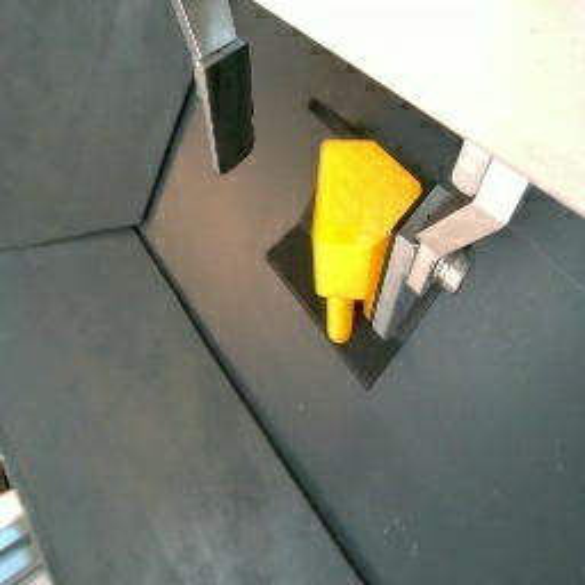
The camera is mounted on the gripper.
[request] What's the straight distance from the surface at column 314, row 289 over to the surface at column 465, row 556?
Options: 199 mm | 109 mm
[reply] 199 mm
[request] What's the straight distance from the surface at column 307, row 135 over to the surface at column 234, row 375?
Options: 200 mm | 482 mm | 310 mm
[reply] 200 mm
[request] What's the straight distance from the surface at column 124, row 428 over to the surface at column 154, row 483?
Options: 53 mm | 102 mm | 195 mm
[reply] 53 mm
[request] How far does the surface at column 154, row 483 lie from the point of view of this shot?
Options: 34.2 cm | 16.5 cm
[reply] 34.2 cm
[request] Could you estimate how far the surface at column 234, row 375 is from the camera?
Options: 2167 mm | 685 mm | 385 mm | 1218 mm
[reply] 385 mm
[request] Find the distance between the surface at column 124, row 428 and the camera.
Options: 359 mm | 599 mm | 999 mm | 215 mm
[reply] 359 mm
